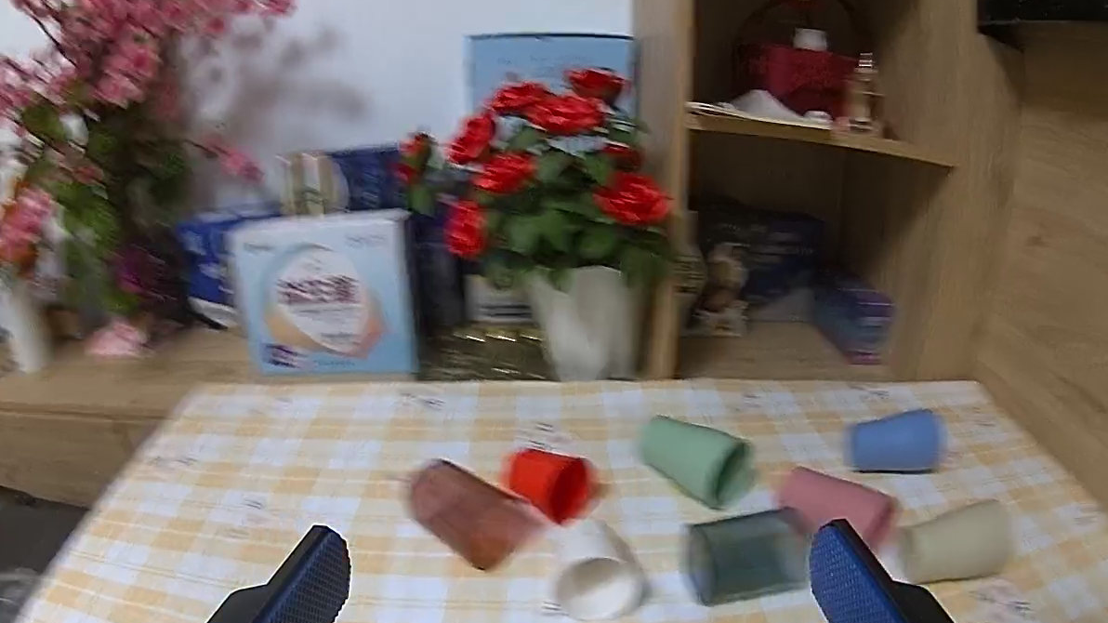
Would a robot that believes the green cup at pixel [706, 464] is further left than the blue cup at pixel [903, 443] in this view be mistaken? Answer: no
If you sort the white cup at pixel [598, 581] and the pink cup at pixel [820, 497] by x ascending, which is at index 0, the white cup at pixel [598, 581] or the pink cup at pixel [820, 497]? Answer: the white cup
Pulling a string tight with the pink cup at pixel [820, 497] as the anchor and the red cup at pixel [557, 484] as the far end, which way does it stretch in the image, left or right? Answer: left
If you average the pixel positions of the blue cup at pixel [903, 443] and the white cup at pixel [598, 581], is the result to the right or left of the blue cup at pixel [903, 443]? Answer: left
